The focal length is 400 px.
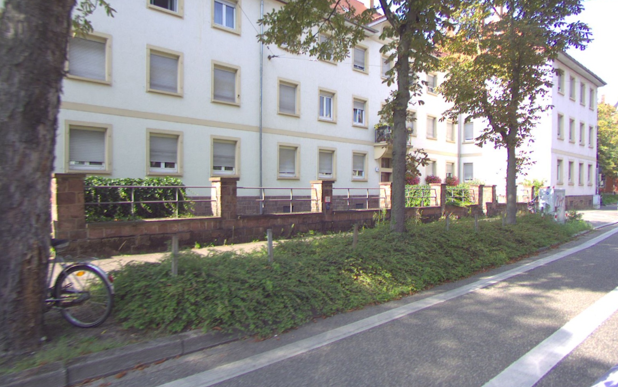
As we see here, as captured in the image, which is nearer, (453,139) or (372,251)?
(372,251)

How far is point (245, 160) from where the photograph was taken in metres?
17.6

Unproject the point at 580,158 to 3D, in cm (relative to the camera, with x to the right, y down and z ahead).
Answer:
(2033, -253, 3195)

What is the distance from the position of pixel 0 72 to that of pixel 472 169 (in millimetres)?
31955

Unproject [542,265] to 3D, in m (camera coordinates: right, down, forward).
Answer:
(4.60, 1.37, 8.37)

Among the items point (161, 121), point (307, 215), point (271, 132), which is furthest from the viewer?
point (271, 132)

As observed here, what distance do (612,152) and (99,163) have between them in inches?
2370

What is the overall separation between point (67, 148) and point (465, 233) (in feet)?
39.6

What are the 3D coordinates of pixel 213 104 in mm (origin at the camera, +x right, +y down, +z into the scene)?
(-3991, -3551, 16453)

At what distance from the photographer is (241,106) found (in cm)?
1744

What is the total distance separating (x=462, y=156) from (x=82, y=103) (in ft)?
88.7

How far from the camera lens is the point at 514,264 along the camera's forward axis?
8.59m

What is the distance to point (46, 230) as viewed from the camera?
3588 millimetres

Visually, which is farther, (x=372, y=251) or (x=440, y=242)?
(x=440, y=242)

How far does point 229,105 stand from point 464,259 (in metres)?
12.1

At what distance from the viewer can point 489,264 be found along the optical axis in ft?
27.9

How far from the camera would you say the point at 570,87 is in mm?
30010

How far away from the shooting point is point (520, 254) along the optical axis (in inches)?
381

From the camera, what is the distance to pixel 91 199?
826cm

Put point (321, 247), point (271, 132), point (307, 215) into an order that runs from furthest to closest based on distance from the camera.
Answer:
1. point (271, 132)
2. point (307, 215)
3. point (321, 247)

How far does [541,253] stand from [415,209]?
6157mm

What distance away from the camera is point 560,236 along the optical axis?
1251 centimetres

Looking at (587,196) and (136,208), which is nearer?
(136,208)
